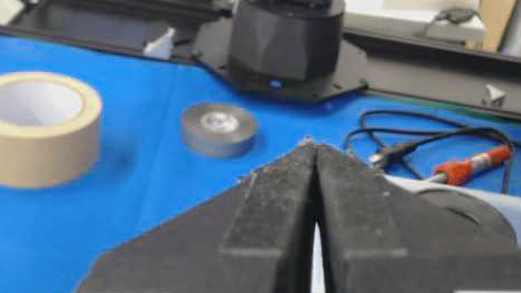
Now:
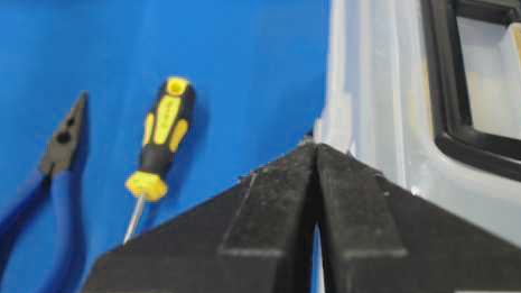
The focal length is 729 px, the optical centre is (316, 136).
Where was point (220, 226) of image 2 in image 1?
on the gripper
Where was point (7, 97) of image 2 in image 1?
[12, 282]
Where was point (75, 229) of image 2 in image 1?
out of view
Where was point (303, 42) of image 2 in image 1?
hidden
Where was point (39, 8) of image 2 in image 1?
[47, 202]
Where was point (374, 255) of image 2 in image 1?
on the gripper
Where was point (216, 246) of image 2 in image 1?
on the gripper
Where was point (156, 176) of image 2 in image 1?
out of view
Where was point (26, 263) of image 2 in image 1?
out of view
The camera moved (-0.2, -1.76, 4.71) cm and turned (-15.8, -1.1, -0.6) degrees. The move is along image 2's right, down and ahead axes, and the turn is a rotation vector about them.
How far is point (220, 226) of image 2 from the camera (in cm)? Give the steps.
Match in image 1: it moves with the camera, so can't triangulate
Depth by eye ≈ 11.0 cm
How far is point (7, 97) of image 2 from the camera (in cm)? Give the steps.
Match in image 1: (12, 282)
Lens distortion: small
Corrected for the turn = (12, 282) rotated by (15.8, 1.1, 0.6) degrees = (33, 76)
Disparity in x = 33 − 7 = 26 px
Pixels from centre = 33 − 316 = -283 px
Depth = (focal length × move right − pixels from centre × move ahead) ÷ disparity = (729 × (-0.2) − (-283) × 4.71) ÷ 26 = (-145.8 − (-1332.93)) ÷ 26 = 1187.13 ÷ 26 = 45.7 cm
